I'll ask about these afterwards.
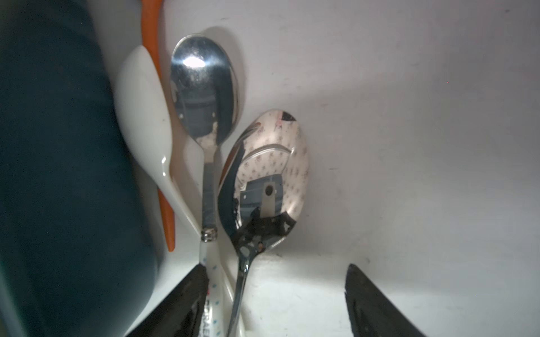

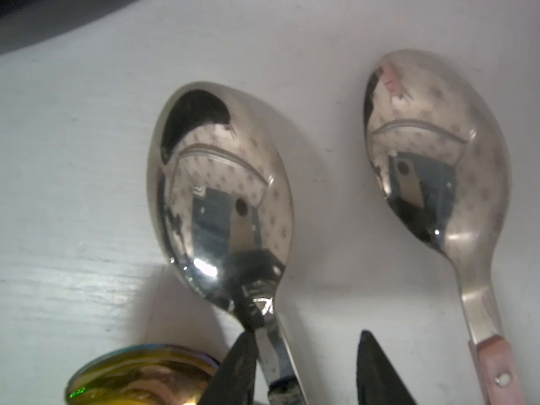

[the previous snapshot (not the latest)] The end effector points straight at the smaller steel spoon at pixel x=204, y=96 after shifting 0.03 metres to the left and 0.08 metres up.
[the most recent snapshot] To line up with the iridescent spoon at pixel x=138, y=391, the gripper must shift left.
